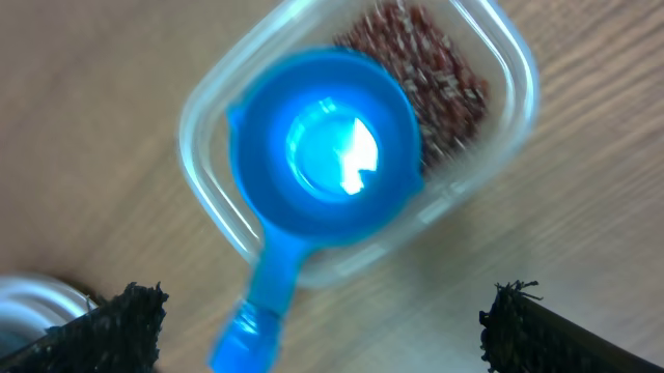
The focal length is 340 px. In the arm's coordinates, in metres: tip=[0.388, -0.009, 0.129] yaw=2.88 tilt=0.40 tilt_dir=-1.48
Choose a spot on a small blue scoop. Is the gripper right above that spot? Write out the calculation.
Small blue scoop: at (326, 134)
Where the gripper would land: (358, 225)
Gap right in the picture ≈ -0.016 m
Gap up in the picture ≈ 0.058 m
Picture right, in the arm's axes = (cos(yaw), sin(yaw)) = (cos(2.88), sin(2.88)) = (-0.966, 0.259)
Picture up, in the arm's axes = (-sin(yaw), cos(yaw)) = (-0.259, -0.966)
Move = gap right · picture right + gap up · picture up = -0.016 · (-0.966, 0.259) + 0.058 · (-0.259, -0.966) = (0.000, -0.060) m
Goal = tip + move = (0.388, -0.009) + (0.000, -0.060) = (0.388, -0.069) m
Length of the move = √(0.000² + (-0.060)²) = 0.060 m
Lined up (within 0.02 m)? 0.060 ≥ 0.02, so no
